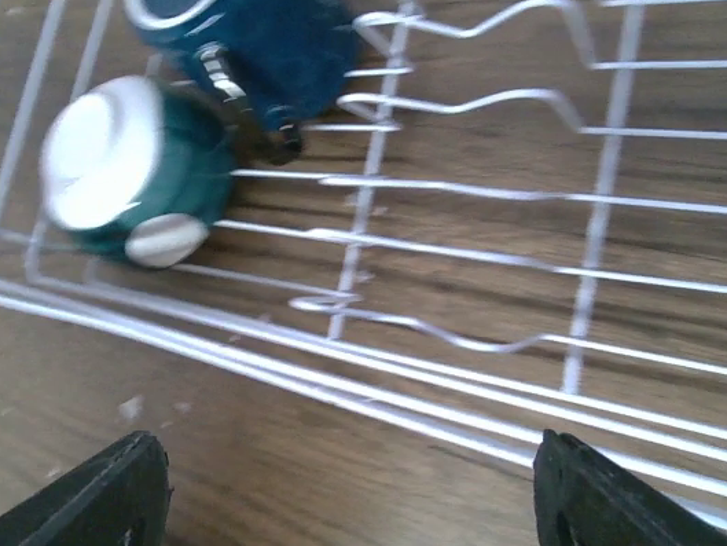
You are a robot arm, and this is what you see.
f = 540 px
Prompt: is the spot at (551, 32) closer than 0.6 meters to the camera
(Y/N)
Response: Y

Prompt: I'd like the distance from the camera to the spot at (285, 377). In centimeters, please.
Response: 28.8 centimeters

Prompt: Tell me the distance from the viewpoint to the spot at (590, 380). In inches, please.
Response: 9.2 inches

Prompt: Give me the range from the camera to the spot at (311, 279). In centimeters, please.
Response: 29.7 centimeters

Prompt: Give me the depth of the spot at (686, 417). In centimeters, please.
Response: 21.7 centimeters

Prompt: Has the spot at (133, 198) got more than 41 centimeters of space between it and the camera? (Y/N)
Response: N

